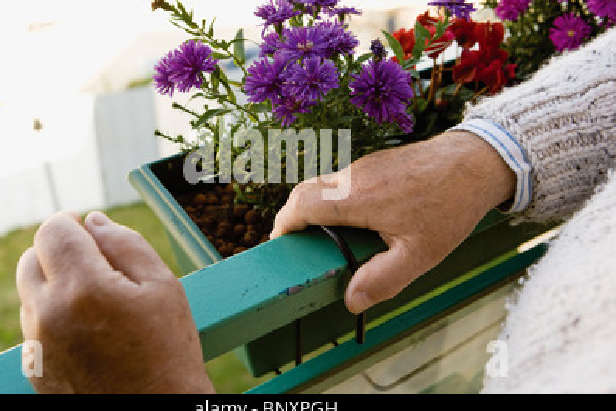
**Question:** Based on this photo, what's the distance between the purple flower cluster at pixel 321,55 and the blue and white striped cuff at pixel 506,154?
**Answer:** 15.9 cm

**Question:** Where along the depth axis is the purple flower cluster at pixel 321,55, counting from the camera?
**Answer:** 64.5 cm

